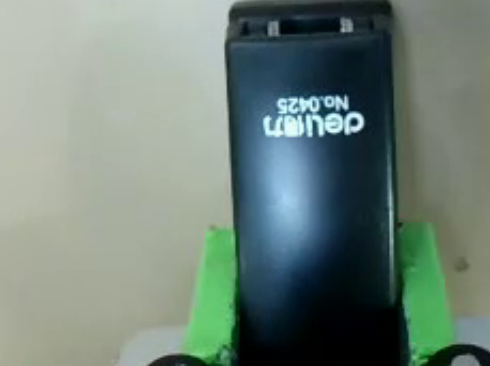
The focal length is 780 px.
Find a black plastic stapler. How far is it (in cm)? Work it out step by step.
Pixel: (315, 200)
Endpoints: (236, 278), (398, 273)
Apparent span = sqrt((398 - 236)^2 + (278 - 273)^2) = 162 px
Physical span ≈ 2.7 cm
Depth = focal length * physical span / apparent span = 780 * 2.7 / 162 = 13.0 cm
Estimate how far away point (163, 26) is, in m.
0.161
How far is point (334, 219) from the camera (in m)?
0.123
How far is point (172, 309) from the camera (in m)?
0.178
